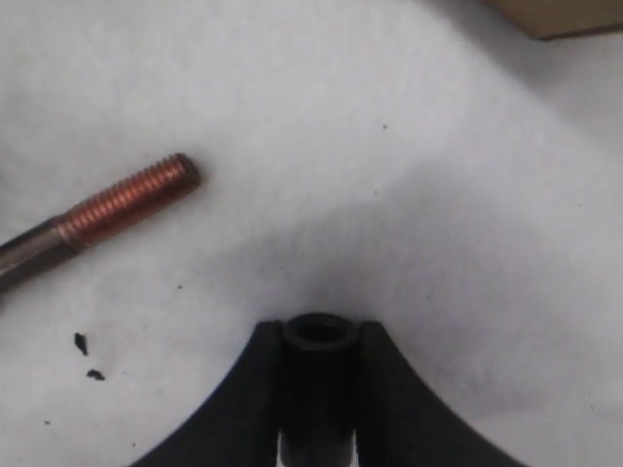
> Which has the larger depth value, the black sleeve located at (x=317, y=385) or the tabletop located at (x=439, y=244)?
the tabletop
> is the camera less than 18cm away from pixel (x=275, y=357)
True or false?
true
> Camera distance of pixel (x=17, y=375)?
12.4cm
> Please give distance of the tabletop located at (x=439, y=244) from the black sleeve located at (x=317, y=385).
4.7cm
